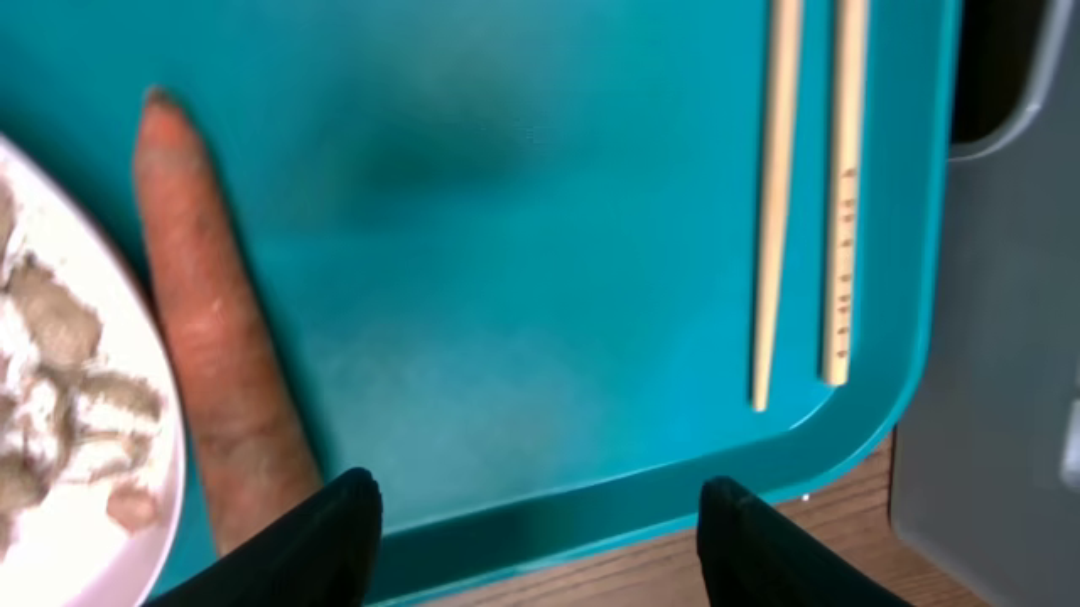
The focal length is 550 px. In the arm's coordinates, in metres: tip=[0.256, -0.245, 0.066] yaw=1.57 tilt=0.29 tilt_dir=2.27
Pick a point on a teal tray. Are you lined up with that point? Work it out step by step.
Teal tray: pixel (490, 152)
Spot straight below the gripper: (484, 356)
Offset right in the image ≈ 0.003 m
Offset up in the image ≈ 0.058 m
Image right, in the arm's axes = (cos(yaw), sin(yaw)) = (cos(1.57), sin(1.57)) = (0.001, 1.000)
Image up, in the arm's axes = (-sin(yaw), cos(yaw)) = (-1.000, 0.001)
Move = offset right × image right + offset up × image up = 0.003 × (0.001, 1.000) + 0.058 × (-1.000, 0.001) = (-0.058, 0.003) m
Goal = tip + move = (0.256, -0.245) + (-0.058, 0.003) = (0.198, -0.242) m
Distance to move = √((-0.058)² + 0.003²) = 0.058 m
Lined up (within 0.02 m)? 0.058 ≥ 0.02, so no
